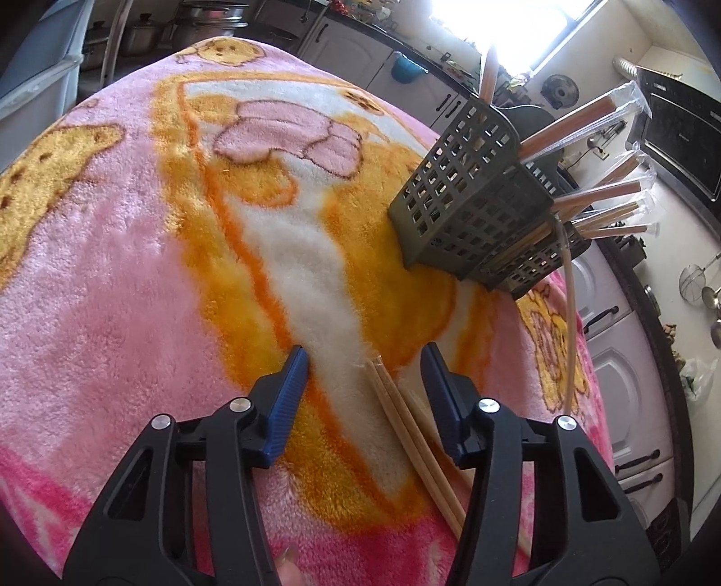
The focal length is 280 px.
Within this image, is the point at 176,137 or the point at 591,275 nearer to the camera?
the point at 176,137

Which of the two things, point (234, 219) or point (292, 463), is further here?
point (234, 219)

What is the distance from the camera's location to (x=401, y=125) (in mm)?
430

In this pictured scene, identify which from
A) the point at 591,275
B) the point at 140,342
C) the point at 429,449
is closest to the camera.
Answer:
the point at 140,342

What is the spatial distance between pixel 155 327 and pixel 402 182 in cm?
26.1

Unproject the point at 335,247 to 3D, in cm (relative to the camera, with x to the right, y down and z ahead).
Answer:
(-1.5, -2.5, 17.1)

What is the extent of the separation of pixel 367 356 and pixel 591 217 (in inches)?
10.04

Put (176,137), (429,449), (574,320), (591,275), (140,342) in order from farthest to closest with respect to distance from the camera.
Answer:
(591,275) > (574,320) > (176,137) > (429,449) > (140,342)

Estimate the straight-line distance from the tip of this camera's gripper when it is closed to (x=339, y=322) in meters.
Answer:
0.02

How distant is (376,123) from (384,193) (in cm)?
19.7

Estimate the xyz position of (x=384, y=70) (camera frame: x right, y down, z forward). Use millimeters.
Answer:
(126, -1126, 1117)

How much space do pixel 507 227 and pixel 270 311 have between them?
0.17 meters

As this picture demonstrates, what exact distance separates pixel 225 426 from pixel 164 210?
0.12 meters

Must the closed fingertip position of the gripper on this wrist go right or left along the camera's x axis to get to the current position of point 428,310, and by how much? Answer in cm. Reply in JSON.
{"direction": "right", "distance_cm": 4.7}

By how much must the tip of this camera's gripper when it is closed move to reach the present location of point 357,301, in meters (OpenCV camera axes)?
(-0.001, -0.027, 0.025)

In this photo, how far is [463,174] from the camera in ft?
0.53

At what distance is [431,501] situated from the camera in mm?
108

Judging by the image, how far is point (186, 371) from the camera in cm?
9.0

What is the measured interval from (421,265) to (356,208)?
0.07 m

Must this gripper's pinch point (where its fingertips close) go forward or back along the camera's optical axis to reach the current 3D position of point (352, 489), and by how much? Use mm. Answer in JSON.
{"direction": "back", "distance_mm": 34}

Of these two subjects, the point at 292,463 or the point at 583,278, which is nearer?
the point at 292,463

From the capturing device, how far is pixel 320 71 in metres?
0.43

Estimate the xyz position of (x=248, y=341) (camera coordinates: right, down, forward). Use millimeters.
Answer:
(-48, 23, 111)

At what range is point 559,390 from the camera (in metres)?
0.24

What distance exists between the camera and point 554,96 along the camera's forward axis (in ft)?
4.26

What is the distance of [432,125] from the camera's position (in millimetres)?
1305

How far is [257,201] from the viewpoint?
0.514 ft
